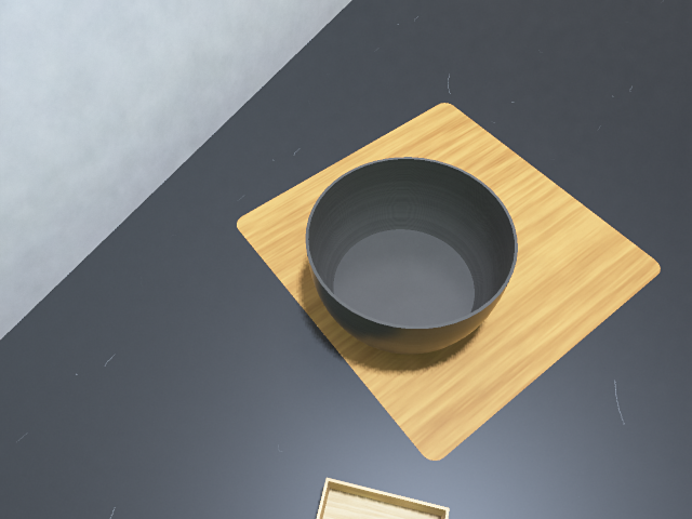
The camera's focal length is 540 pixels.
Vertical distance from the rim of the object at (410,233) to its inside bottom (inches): 3.5
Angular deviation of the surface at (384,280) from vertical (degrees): 90
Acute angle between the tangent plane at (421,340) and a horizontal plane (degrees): 87
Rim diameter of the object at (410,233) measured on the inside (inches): 7.1
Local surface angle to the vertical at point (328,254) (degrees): 20
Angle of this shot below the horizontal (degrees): 57
